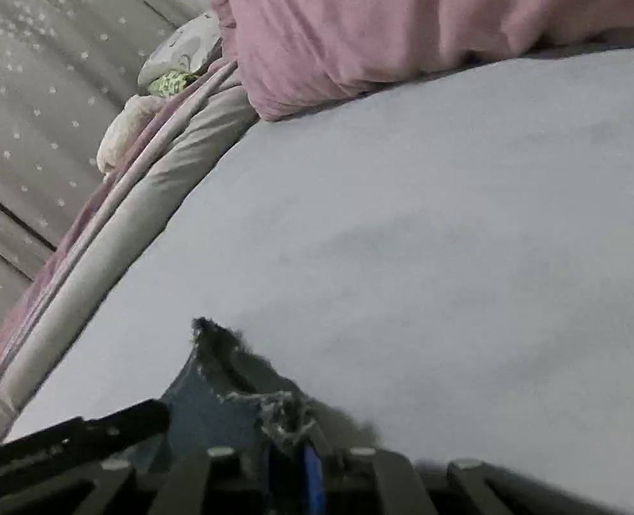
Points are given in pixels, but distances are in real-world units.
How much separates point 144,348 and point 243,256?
10.1 centimetres

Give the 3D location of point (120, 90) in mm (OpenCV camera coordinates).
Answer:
(-861, -772, 1923)

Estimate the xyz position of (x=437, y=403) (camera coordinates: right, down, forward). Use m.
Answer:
(0.027, 0.032, 0.101)

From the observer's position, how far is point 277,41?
1.182 feet

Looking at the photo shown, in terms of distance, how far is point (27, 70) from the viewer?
1745 millimetres

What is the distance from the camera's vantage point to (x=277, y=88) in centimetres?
43.8

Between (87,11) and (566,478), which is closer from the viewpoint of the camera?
(566,478)

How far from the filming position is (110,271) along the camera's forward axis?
0.637m

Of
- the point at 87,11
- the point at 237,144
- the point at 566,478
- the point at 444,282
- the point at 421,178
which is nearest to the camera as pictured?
the point at 566,478

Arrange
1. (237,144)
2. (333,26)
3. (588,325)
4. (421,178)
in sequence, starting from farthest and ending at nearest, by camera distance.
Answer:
(237,144) > (333,26) > (421,178) > (588,325)

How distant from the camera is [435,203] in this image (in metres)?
0.159

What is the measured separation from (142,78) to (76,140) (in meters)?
0.419

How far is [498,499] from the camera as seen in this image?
67mm

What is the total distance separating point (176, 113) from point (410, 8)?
53.2cm

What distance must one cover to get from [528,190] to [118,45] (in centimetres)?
221.9

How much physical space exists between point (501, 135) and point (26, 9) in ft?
7.719

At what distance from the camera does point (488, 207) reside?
13.4cm

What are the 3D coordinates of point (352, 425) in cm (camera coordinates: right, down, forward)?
(0.9, 4.2, 11.6)

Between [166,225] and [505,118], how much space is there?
1.683 feet

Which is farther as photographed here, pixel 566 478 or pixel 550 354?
pixel 550 354

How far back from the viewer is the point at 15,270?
1.880m

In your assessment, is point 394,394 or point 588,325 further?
point 394,394

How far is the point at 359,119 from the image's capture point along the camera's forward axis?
28.4 cm
